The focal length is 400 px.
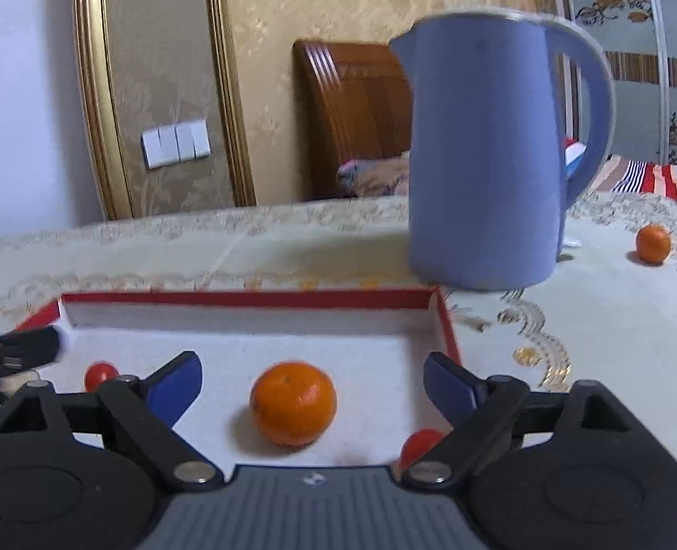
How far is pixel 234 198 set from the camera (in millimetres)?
1091

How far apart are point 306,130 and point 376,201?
0.744 meters

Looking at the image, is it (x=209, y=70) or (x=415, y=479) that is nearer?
(x=415, y=479)

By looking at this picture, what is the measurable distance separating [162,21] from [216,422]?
3.326ft

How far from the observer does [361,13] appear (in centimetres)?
122.9

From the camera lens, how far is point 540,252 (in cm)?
32.0

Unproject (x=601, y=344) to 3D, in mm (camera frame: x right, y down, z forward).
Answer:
(188, 51, 238)

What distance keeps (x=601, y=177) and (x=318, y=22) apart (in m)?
1.348

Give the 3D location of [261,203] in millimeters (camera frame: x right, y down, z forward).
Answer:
(-231, -216, 1179)

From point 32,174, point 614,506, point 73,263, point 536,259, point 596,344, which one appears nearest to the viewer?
point 614,506

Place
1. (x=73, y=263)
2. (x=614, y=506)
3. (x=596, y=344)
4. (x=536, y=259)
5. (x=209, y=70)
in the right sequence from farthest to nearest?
(x=209, y=70) → (x=73, y=263) → (x=536, y=259) → (x=596, y=344) → (x=614, y=506)

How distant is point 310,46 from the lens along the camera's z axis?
1.089 meters

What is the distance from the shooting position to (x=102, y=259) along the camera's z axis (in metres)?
0.473

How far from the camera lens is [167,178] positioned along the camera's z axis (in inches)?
37.21

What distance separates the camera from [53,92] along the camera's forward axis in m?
0.749

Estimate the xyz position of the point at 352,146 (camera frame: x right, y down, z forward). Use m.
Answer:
(0.045, -0.390, 1.179)

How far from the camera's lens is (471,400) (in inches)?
3.75

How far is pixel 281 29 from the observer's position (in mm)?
1062

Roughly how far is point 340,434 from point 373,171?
98.1cm

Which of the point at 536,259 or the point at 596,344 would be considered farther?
the point at 536,259

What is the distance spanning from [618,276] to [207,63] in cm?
102.7

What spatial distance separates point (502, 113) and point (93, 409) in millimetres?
316
